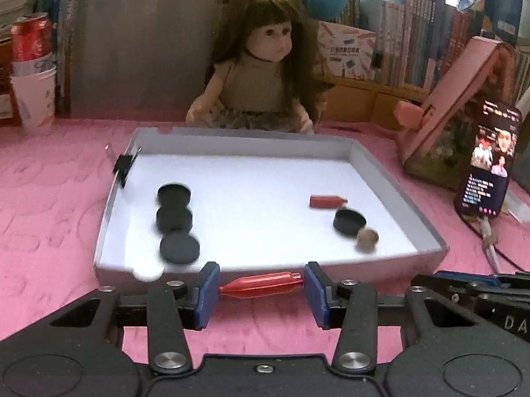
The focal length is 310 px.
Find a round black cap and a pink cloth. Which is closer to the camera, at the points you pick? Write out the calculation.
Round black cap: at (348, 221), depth: about 31.1 cm
Pink cloth: at (17, 206), depth: about 25.3 cm
Compare the depths: 25.3 < 31.1
Closer: pink cloth
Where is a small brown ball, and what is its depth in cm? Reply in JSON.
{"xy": [367, 238], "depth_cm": 28.8}
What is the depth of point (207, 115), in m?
0.426
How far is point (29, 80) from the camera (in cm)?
33.2
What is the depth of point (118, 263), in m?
0.216
